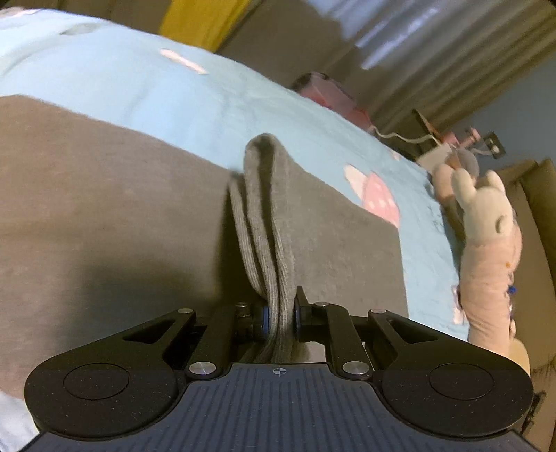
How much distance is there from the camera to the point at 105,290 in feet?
0.442

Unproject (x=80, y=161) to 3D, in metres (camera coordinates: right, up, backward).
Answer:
(-0.136, 0.046, -0.134)

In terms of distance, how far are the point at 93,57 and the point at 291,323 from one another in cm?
36.5

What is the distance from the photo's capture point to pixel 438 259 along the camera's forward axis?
50.3 cm

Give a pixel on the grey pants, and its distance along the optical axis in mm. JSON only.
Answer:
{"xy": [139, 216], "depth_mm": 164}

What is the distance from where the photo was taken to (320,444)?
37 millimetres

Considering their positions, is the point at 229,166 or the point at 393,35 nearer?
the point at 229,166

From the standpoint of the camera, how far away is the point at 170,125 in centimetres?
24.3

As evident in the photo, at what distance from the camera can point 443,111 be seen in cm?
124.4

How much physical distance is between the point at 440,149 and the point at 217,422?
136.5 centimetres

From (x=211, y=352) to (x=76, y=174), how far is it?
152mm

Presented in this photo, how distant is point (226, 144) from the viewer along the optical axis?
285mm

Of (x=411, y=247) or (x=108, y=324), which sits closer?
(x=108, y=324)

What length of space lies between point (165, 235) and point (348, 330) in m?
0.141

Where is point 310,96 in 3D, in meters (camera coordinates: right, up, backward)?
(0.123, 0.547, -0.972)

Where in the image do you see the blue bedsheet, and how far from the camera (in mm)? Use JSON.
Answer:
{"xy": [146, 90], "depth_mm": 239}

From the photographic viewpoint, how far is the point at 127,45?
0.246 metres

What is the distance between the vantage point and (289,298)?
130 millimetres

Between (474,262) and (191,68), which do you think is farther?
(474,262)
